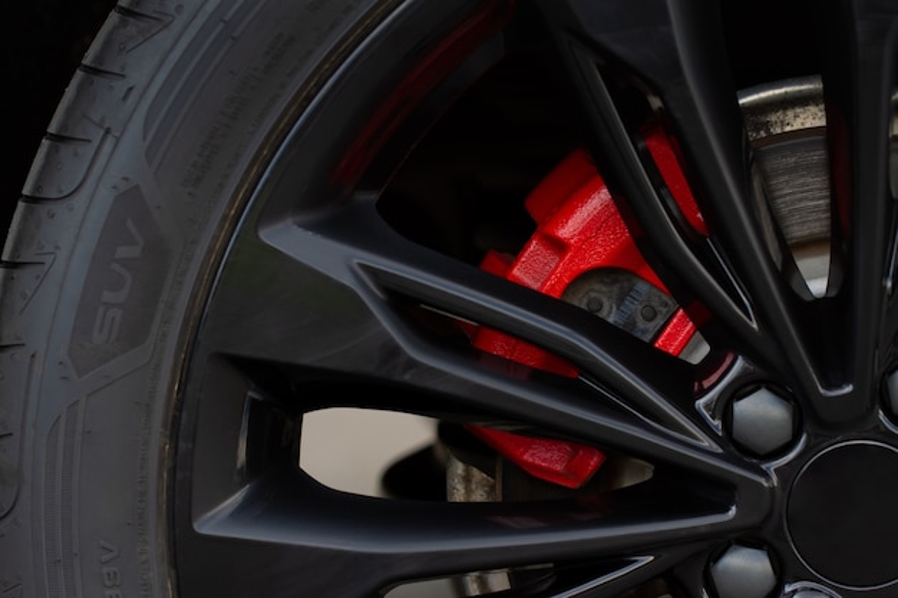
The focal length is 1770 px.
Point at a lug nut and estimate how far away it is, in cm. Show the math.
Pixel: (762, 422)
Edge pixels: (743, 449), (782, 396)
Size in the image = √((782 - 743)² + (449 - 396)²) = 66 px
Real size ≈ 2.6 cm
Distance from the camera = focal length × real size / size in the image = 1770 × 2.6 / 66 = 69.7 cm
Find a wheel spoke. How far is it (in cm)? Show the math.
Pixel: (383, 327)
Edge pixels: (224, 271), (689, 387)
Size in the image = √((689 - 224)² + (387 - 271)²) = 479 px
Real size ≈ 18.4 cm
Distance from the camera = focal length × real size / size in the image = 1770 × 18.4 / 479 = 68.0 cm
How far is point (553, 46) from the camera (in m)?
0.673
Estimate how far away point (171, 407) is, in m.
0.682
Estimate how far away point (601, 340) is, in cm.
69.7
